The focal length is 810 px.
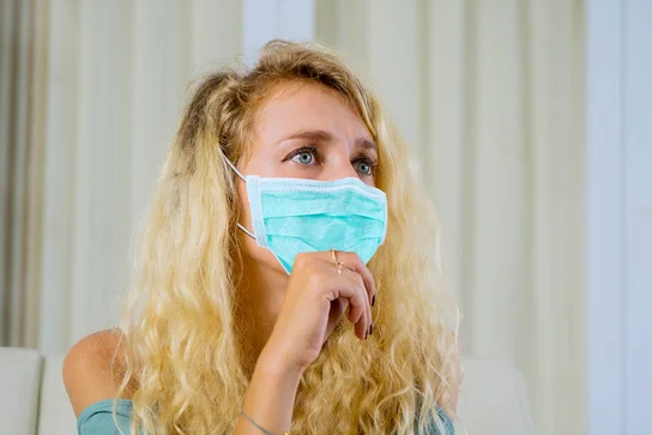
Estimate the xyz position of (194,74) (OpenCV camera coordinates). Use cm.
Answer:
(-39, -43, 244)

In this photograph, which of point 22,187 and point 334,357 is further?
point 22,187

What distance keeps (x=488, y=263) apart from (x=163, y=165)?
1.29m

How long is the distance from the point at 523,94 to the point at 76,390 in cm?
170

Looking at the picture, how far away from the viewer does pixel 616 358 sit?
2.57m

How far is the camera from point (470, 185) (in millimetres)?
2520

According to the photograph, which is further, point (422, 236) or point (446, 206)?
point (446, 206)

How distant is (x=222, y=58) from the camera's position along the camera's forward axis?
2.45 metres

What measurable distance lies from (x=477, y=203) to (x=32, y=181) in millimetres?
1336

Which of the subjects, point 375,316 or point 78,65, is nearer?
point 375,316

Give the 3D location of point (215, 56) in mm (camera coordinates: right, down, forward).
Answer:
(-333, -483, 2453)

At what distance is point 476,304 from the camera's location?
251 centimetres

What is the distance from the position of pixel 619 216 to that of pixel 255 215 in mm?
1604

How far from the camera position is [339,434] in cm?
143

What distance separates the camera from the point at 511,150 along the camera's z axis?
2.53 metres

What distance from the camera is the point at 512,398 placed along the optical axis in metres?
1.72

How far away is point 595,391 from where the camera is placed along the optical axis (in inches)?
101

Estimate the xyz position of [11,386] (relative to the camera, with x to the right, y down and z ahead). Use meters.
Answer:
(-0.61, 0.33, 1.59)

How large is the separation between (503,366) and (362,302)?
25.3 inches

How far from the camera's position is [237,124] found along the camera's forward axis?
1.45 meters

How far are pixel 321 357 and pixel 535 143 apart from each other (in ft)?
4.28
